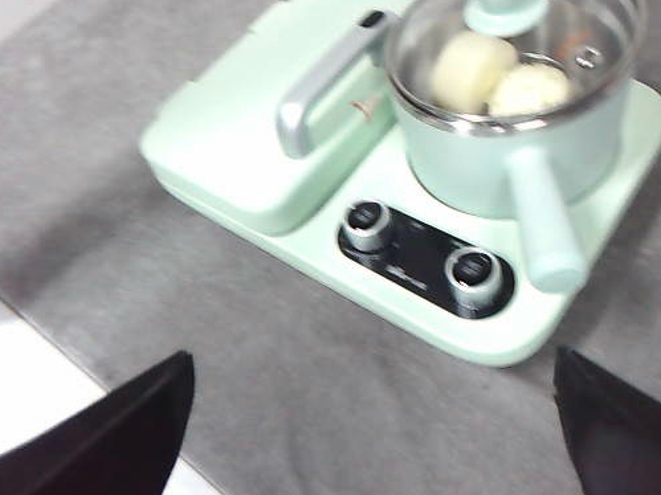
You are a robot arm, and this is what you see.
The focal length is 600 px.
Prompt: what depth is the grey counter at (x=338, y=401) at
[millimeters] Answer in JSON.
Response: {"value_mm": 413}

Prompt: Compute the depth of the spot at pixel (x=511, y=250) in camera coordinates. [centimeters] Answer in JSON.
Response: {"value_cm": 38.0}

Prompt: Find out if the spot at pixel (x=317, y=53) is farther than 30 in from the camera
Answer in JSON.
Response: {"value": false}

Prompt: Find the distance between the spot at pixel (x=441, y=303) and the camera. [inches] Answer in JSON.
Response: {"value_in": 14.6}

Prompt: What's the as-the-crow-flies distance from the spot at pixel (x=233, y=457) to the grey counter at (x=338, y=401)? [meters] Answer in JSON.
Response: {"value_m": 0.078}

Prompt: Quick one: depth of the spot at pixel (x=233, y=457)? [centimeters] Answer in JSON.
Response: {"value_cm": 41.2}

